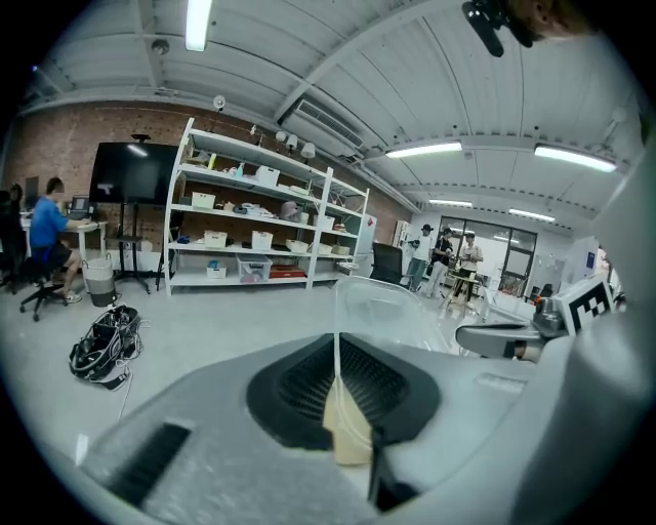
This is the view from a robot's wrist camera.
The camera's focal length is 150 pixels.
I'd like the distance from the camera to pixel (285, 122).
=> Around 6.0 feet.
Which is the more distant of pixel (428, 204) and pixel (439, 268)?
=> I'd go with pixel (428, 204).
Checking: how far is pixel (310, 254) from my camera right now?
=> Close to 7.6 feet.
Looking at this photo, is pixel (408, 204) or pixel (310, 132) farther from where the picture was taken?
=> The more distant is pixel (408, 204).
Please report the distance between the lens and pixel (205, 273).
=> I'd estimate 5.5 feet.
